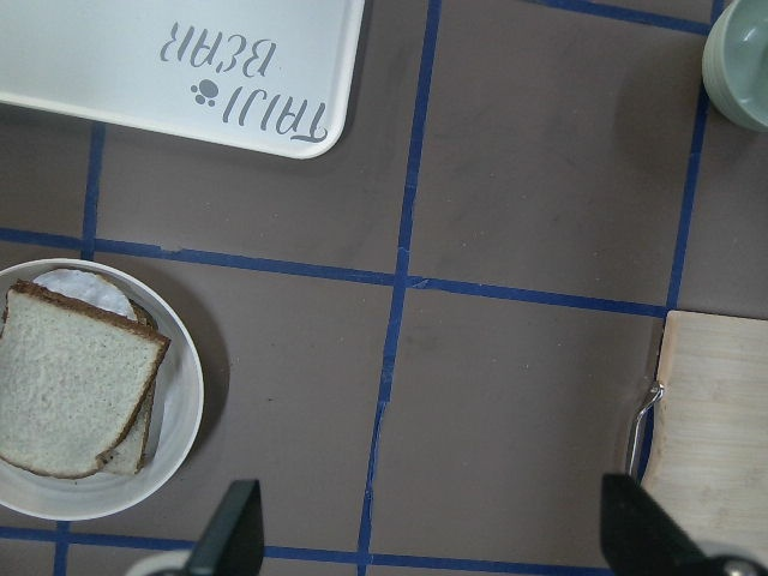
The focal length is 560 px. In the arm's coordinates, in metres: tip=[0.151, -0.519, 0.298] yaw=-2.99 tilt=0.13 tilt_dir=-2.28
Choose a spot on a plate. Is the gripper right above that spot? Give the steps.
Plate: pixel (100, 495)
Going straight down, the gripper lands at: (366, 351)
Gap right in the picture ≈ -0.211 m
Gap up in the picture ≈ -0.106 m
Picture right, in the arm's axes = (cos(yaw), sin(yaw)) = (cos(-2.99), sin(-2.99)) = (-0.989, -0.151)
Picture up, in the arm's axes = (-sin(yaw), cos(yaw)) = (0.151, -0.989)
Move = gap right × picture right + gap up × picture up = -0.211 × (-0.989, -0.151) + (-0.106) × (0.151, -0.989) = (0.193, 0.137) m
Target = tip + move = (0.151, -0.519) + (0.193, 0.137) = (0.344, -0.382) m
Distance to move = √(0.193² + 0.137²) = 0.237 m
Lined up (within 0.02 m)? 0.237 ≥ 0.02, so no
